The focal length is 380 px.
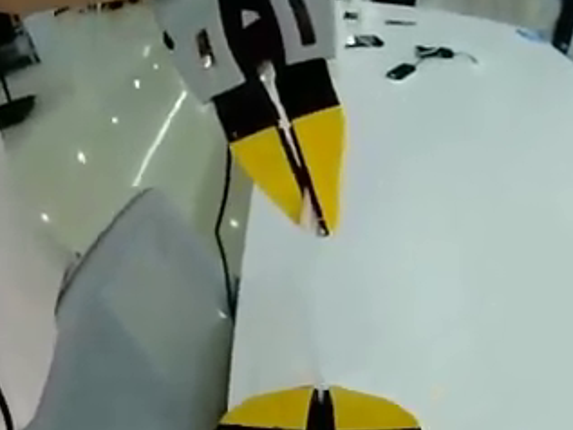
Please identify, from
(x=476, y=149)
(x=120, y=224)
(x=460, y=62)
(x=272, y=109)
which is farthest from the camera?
(x=460, y=62)

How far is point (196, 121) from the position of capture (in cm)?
234.9

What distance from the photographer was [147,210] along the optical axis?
14.52 inches

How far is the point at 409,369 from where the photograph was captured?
1.202ft

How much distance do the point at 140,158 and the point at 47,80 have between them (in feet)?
6.355

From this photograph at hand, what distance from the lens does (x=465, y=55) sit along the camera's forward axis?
101.8cm

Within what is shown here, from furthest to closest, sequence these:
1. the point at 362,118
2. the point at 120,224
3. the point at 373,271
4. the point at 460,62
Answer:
the point at 460,62 > the point at 362,118 > the point at 373,271 > the point at 120,224

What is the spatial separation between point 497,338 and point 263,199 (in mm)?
370

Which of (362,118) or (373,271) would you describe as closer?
(373,271)

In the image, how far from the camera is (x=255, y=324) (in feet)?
1.353

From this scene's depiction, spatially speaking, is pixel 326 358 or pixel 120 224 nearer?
pixel 120 224

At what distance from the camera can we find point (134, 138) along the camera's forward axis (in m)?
2.232

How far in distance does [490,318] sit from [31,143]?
2834 millimetres

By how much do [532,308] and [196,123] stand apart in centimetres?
223.8

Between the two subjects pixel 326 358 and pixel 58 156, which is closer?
pixel 326 358

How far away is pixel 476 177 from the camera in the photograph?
23.21 inches

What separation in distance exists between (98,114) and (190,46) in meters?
2.737

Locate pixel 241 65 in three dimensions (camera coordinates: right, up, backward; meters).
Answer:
(-0.020, 0.062, -0.151)

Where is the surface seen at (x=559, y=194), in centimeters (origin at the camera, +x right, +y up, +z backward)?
(48.8, 3.4, -55.9)

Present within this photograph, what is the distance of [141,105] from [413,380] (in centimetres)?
264.4

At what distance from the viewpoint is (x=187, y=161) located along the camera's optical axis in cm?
205.7

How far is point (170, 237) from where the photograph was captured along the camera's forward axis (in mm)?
395

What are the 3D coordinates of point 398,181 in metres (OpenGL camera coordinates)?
(0.176, 0.052, -0.583)
